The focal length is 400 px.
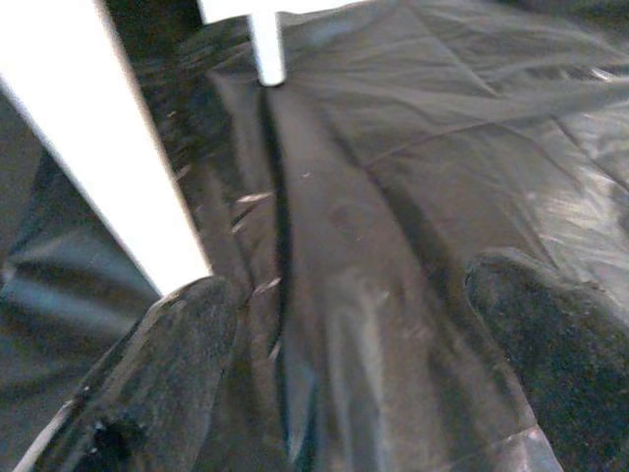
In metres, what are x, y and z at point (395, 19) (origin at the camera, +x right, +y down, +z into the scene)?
(0.104, -0.294, 0.535)

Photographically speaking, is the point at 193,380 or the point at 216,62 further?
the point at 216,62

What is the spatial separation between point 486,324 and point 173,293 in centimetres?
7.3

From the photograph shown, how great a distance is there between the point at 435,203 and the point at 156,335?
293 mm

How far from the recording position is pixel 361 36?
51.0 cm

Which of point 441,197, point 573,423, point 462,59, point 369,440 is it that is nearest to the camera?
point 573,423

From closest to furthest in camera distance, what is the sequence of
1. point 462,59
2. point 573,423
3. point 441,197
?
point 573,423 < point 441,197 < point 462,59

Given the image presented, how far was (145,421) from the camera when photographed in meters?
0.061

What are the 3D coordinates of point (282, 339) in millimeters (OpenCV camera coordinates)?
(-24, 69, 265)

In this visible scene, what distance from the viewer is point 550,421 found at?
0.074 m

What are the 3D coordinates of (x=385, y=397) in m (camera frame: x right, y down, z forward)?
(0.040, 0.097, 0.240)

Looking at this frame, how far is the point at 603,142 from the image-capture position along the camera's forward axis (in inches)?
14.49

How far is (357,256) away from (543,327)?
0.748 feet

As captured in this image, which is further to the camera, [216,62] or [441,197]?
[216,62]

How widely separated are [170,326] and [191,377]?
1.0cm

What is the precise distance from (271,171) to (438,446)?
0.826ft

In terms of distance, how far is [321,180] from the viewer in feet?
1.164

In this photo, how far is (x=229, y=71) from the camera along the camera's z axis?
0.472 metres

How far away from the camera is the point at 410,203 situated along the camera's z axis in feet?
1.098

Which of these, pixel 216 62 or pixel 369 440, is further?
pixel 216 62

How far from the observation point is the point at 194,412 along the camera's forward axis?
0.074m

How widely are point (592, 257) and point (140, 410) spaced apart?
1.054 feet

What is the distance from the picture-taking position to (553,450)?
0.072m
